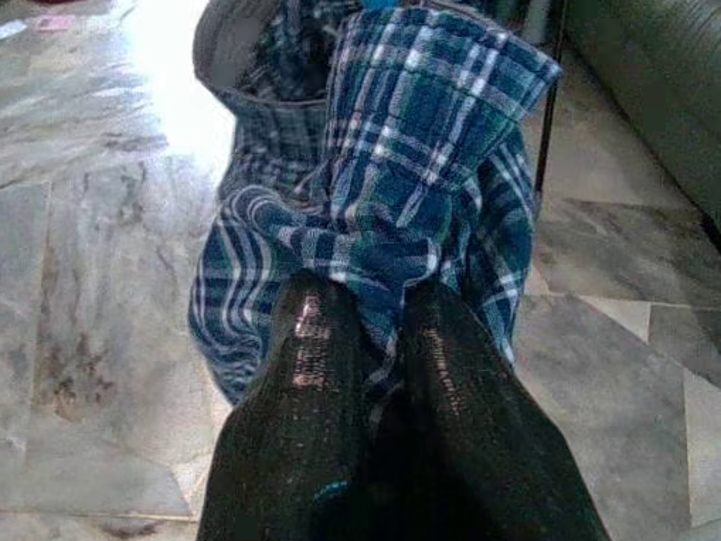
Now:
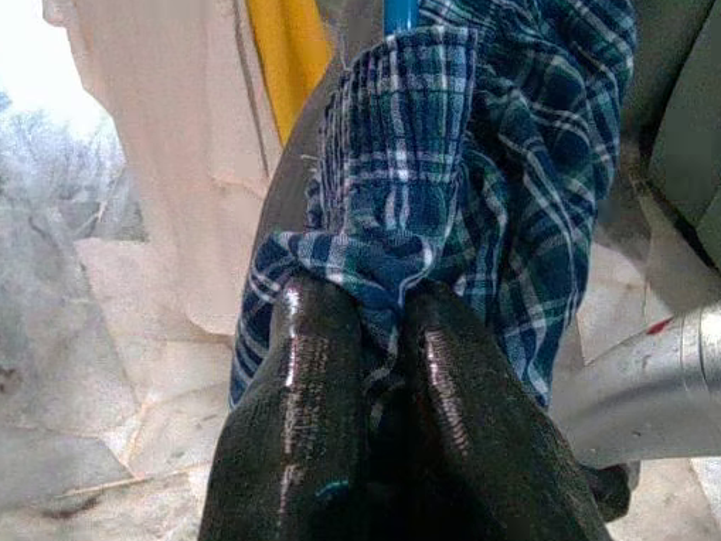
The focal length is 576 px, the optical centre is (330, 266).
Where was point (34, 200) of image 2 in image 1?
[166, 232]
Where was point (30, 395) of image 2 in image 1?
[119, 411]
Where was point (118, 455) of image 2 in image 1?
[184, 490]
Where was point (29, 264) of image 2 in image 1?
[148, 289]
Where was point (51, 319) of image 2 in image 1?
[155, 344]
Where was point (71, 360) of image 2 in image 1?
[163, 387]
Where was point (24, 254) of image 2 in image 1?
[146, 279]
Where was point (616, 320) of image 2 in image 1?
out of view
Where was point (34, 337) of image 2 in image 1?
[136, 357]
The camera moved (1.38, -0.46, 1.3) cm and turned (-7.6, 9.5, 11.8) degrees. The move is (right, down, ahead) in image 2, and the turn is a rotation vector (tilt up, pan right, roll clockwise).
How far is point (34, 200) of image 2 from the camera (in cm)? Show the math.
In image 1: (166, 232)
Lens distortion: small
Corrected for the turn = (166, 232) rotated by (7.6, -9.5, -11.8) degrees = (42, 198)
Disparity in x = 42 − 34 = 8 px, too small to triangulate
Depth ≈ 116.7 cm
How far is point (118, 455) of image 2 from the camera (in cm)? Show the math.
In image 1: (184, 490)
Lens distortion: small
Corrected for the turn = (184, 490) rotated by (7.6, -9.5, -11.8) degrees = (130, 450)
Disparity in x = 130 − 118 = 12 px
Pixels from centre = 130 − 330 = -200 px
Depth = (focal length × move right − pixels from centre × move ahead) / disparity = (576 × 1.38 − (-200) × 1.3) / 12 = (794.88 − (-260)) / 12 = 1054.88 / 12 = 87.9 cm
